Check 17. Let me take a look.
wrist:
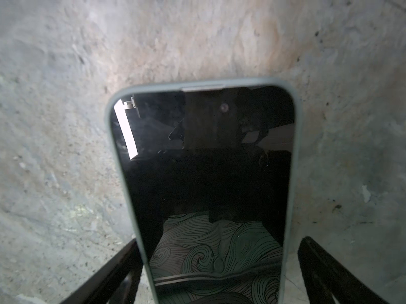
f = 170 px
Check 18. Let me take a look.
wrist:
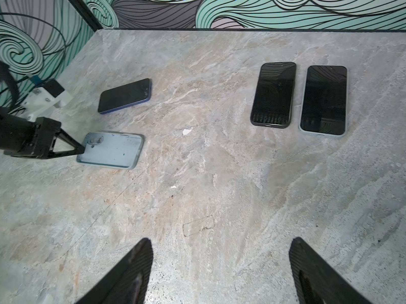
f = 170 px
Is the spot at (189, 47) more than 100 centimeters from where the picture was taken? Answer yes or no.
no

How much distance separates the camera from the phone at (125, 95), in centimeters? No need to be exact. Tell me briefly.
Depth: 47 centimeters.

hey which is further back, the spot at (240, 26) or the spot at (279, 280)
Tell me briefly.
Looks like the spot at (240, 26).

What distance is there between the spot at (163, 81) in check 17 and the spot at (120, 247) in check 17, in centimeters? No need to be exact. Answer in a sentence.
I get 9 centimeters.

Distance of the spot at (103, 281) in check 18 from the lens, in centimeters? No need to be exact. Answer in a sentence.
That's 7 centimeters.

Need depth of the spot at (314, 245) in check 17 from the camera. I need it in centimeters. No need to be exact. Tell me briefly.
8 centimeters from the camera.

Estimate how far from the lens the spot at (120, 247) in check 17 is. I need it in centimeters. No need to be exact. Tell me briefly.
10 centimeters.

